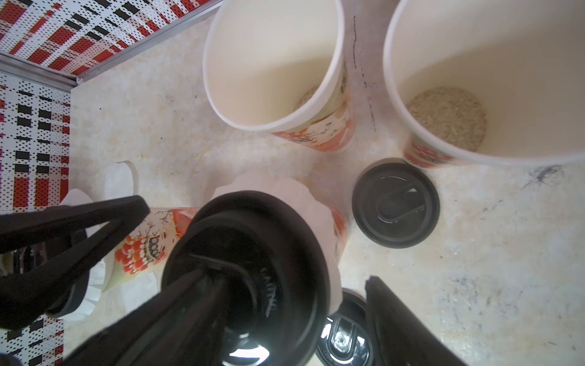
- How far back from the lens is the loose lid at (343, 342) (centimetres)?
- 23.6 centimeters
- Estimate how far from the lens the point at (208, 71) is. Give it in centimetres.
- 13.1 centimeters
- Is it more than 81 centimeters from the camera to the point at (220, 133)? Yes or no?
- no
- Check which of the point at (391, 176) and the point at (71, 281) is farther from the camera.
- the point at (391, 176)
- How far away does the point at (120, 108) sit from the point where this was shot (centimetres)?
- 46.9 centimeters
